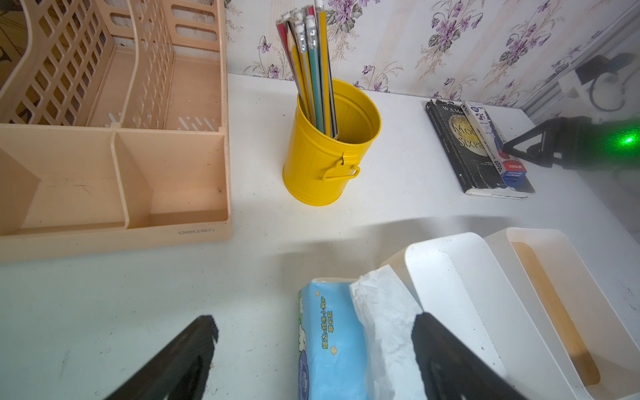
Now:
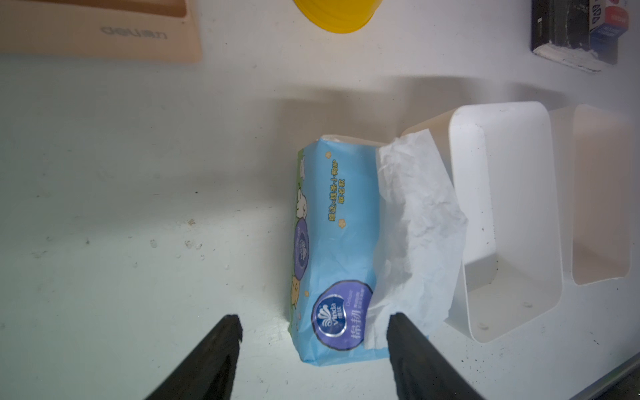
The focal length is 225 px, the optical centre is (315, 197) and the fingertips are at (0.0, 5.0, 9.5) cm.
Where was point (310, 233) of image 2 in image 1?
[309, 362]
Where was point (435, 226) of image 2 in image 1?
[406, 343]
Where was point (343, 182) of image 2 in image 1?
[331, 314]
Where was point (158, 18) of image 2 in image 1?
[212, 223]
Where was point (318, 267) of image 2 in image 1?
[318, 396]
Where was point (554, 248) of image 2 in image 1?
[548, 357]
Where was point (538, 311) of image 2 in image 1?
out of view
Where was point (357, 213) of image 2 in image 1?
[345, 339]
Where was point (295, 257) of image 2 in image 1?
[300, 392]
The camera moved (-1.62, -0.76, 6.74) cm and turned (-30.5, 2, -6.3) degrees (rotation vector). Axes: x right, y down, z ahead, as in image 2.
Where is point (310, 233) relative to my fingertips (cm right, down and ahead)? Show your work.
Match in image 1: (309, 362)
Lens distortion: small, but non-square pixels can throw off triangulation
Estimated depth ≈ 14.2 cm
Right of the camera ≈ -0.4 cm
Down from the camera ≈ 2.1 cm
Offset = (right, down, depth) − fingertips = (-0.4, 2.1, 14.2) − (0.0, 5.0, 9.5) = (-0.4, -2.9, 4.7) cm
Would closing now pinch that exact spot? no
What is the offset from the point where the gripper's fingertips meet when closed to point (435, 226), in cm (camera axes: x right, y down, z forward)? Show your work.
Match in image 1: (406, 343)
Lens distortion: small
Corrected for the turn = (406, 343) rotated by (30.5, -2, 6.3) degrees = (375, 213)
Parallax in x = 375 − 435 = -60 px
Pixels from centre = 375 − 315 = 60 px
Depth = (focal length × move right − pixels from centre × move ahead) / parallax = (225 × (-1.62) − 60 × 6.74) / (-60) = (-364.5 − 404.4) / (-60) = -768.9 / (-60) = 12.8 cm
Right of the camera = (x − centre x) × depth / focal length = (435 − 315) × 12.8 / 225 = 6.8 cm
Down from the camera = (y − centre y) × depth / focal length = (226 − 197) × 12.8 / 225 = 1.6 cm
Offset = (right, down, depth) − fingertips = (6.8, 1.6, 12.8) − (0.0, 5.0, 9.5) = (6.8, -3.4, 3.3) cm
Would closing now pinch that exact spot? no
